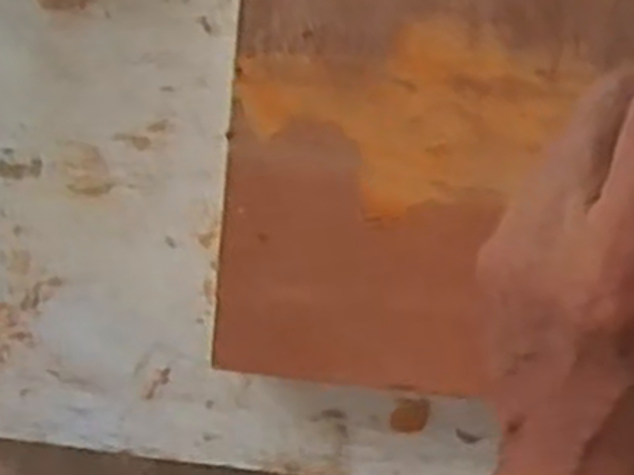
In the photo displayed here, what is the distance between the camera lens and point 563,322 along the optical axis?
0.913ft

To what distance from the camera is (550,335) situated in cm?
28.5

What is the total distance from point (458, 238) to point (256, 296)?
6.8 cm

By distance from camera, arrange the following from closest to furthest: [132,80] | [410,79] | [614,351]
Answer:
[614,351] → [410,79] → [132,80]

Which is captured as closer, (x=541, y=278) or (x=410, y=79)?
(x=541, y=278)

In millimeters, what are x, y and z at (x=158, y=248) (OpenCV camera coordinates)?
(-57, 4, 394)

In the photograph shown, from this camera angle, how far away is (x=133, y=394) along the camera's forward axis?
1.327 ft

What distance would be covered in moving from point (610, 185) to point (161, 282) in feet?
0.593

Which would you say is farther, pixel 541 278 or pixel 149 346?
pixel 149 346

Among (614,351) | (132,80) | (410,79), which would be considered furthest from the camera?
(132,80)

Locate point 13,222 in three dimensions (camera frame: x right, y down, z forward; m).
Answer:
(-0.110, -0.006, 0.398)

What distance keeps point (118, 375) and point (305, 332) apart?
89mm

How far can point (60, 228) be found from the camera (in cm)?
39.7

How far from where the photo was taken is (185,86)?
0.387 m

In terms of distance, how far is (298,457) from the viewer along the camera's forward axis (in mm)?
398

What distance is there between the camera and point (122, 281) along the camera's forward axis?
39.7 centimetres

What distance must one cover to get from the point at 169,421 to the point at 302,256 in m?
0.094

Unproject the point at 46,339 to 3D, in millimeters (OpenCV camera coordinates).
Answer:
(-99, 37, 404)

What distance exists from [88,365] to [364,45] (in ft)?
0.524

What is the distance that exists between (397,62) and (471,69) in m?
0.024

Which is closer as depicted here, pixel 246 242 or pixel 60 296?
pixel 246 242

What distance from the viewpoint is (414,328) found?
0.350m

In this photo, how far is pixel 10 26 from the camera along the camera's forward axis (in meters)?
0.390
